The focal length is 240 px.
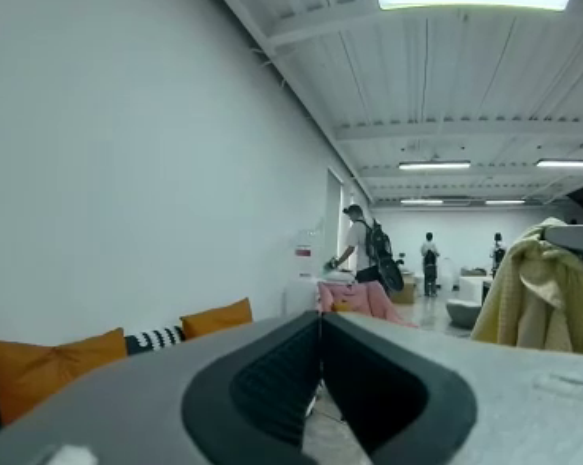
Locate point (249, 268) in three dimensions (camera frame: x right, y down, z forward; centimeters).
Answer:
(-32.5, 27.8, 187.1)

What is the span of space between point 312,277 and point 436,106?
95.50 inches

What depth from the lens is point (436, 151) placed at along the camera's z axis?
337.6 cm

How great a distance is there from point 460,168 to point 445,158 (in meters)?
0.374

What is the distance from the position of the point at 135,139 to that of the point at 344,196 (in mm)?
3967

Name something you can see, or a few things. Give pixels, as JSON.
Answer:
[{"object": "cloth", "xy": [541, 293]}]

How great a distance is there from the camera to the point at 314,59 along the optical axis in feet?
6.197

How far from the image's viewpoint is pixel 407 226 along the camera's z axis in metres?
4.903

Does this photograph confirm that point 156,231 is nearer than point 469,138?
Yes

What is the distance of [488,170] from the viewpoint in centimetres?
350.0

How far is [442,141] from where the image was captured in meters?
3.033

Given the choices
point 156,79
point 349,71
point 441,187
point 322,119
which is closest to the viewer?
point 156,79

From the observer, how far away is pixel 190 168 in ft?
4.315

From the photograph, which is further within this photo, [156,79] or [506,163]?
[506,163]

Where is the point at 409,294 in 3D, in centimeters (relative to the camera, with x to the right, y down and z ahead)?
(240.3, 136.0, 462.1)

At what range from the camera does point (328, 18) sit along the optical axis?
4.184 feet

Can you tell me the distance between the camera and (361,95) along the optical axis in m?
2.349

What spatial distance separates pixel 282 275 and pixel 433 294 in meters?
3.966
